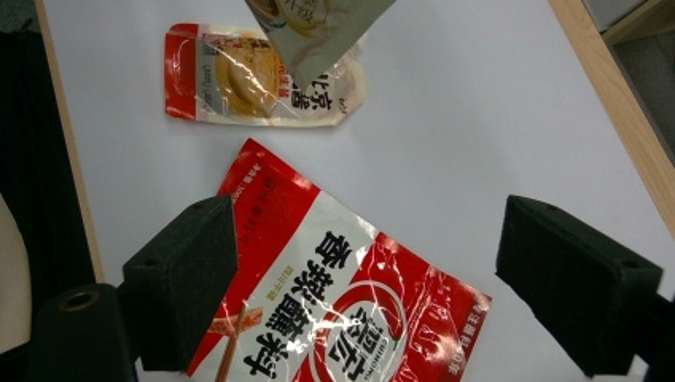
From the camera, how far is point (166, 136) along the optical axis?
25.9cm

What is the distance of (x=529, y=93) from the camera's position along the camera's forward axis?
35.7cm

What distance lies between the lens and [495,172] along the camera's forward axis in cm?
32.0

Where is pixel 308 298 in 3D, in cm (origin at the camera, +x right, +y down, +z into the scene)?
(-2.0, 7.6, 24.6)

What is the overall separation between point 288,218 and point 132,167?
0.12m

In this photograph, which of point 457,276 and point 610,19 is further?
point 610,19

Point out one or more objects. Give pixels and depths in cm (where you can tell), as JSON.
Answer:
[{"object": "big red packet", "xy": [333, 311], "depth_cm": 24.9}, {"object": "small red-and-clear pack", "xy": [239, 77]}]

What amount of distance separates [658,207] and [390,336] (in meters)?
0.35

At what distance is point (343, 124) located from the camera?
296 millimetres

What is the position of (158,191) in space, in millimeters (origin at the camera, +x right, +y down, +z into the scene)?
(-128, 0, 247)

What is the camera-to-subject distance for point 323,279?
0.829ft

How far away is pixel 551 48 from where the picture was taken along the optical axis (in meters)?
0.38

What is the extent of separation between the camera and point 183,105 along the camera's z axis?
0.837ft

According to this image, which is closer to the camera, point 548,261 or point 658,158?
point 548,261

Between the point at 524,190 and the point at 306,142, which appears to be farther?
the point at 524,190

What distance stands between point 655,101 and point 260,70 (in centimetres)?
168.9

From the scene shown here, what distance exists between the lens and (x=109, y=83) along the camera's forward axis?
0.26 meters

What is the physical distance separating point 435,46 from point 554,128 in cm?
14.8
